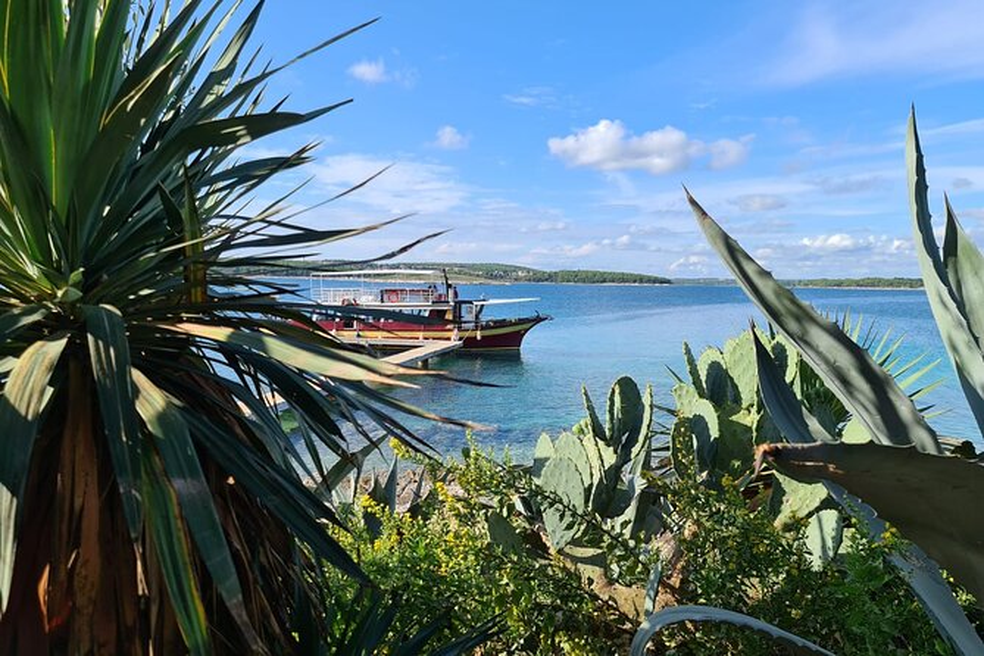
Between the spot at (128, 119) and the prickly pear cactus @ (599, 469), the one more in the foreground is the spot at (128, 119).
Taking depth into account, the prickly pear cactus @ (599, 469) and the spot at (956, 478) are 5.3ft apart.
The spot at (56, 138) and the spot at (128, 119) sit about 1.0ft from each other.
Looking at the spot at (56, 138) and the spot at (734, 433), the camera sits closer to the spot at (56, 138).
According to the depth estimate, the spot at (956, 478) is 12.1ft from the camera.
